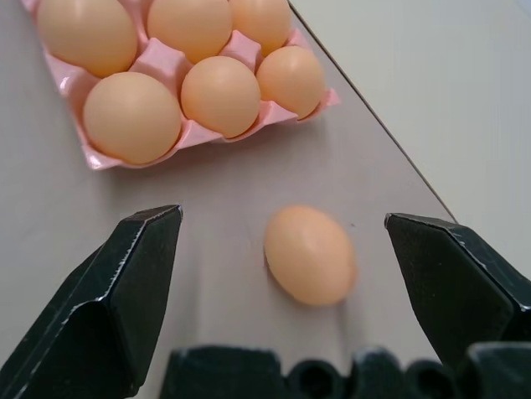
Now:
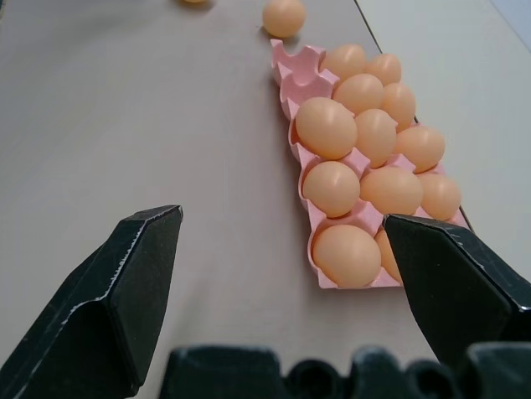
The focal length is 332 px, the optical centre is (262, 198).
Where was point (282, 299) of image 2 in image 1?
[80, 212]
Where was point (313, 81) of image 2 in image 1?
out of view
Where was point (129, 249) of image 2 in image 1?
on the gripper
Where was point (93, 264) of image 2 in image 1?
on the gripper
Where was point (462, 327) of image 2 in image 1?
on the gripper
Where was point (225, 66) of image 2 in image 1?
out of view
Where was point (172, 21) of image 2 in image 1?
out of view
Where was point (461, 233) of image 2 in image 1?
on the gripper
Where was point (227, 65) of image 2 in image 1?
out of view
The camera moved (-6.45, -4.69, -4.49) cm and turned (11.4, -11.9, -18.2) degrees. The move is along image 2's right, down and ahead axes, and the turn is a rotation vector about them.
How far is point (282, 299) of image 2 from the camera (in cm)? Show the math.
Match in image 1: (80, 212)
Lens distortion: small
With the camera's turn undone = (80, 212) rotated by (-11.4, 11.9, 18.2) degrees = (154, 231)
Disparity in x = 154 - 282 = -128 px
Pixels from centre = 154 - 262 = -108 px
Depth = (focal length · move right - pixels from centre · move ahead) / disparity = (332 · (-6.45) - (-108) · (-4.49)) / (-128) = (-2141.4 - 484.92) / (-128) = -2626.32 / (-128) = 20.5 cm
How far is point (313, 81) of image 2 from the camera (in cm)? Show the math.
Match in image 1: out of view, so can't triangulate
Estimated depth ≈ 28.7 cm
